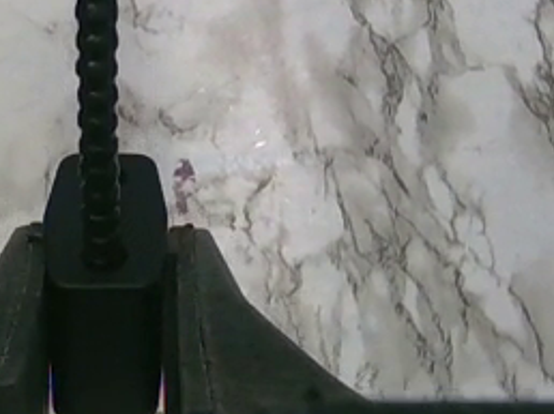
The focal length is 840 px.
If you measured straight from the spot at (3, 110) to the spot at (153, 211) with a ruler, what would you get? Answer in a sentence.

The distance separating the spot at (3, 110) and the spot at (153, 211) is roughly 27.2 cm.

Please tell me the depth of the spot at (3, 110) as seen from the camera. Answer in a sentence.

The distance from the camera to the spot at (3, 110) comes out to 37.8 cm.

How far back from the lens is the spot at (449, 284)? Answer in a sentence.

The distance between the lens and the spot at (449, 284) is 36.4 cm.

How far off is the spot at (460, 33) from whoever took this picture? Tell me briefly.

The spot at (460, 33) sits 39.7 cm from the camera.

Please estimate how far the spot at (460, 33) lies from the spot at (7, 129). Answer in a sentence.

Between the spot at (460, 33) and the spot at (7, 129), the distance is 21.4 cm.

